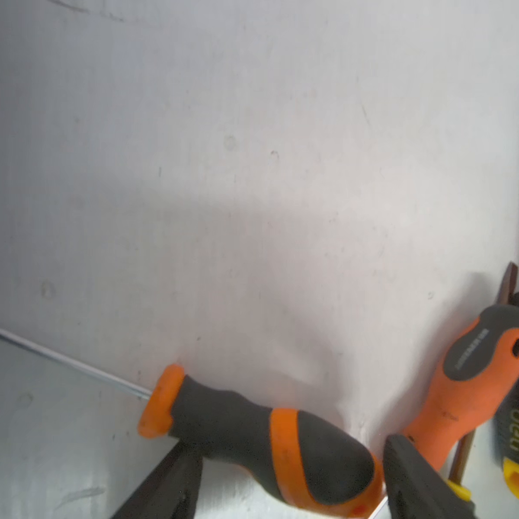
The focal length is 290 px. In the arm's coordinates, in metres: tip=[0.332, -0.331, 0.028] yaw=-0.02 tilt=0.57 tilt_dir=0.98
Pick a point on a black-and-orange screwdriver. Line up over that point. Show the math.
Black-and-orange screwdriver: pixel (232, 418)
Where the gripper would land: (275, 439)
Error right in the picture ≈ -0.015 m
Error up in the picture ≈ 0.012 m
Picture right, in the arm's axes = (cos(yaw), sin(yaw)) = (cos(-0.02), sin(-0.02)) = (1.000, -0.020)
Picture up, in the arm's axes = (-sin(yaw), cos(yaw)) = (0.020, 1.000)
Move = error right · picture right + error up · picture up = -0.015 · (1.000, -0.020) + 0.012 · (0.020, 1.000) = (-0.015, 0.012) m
Target = tip + move = (0.332, -0.331) + (-0.015, 0.012) = (0.317, -0.319) m
Length of the move = √((-0.015)² + 0.012²) = 0.019 m
Lined up before moving (within 0.02 m)? 0.019 < 0.02, so yes
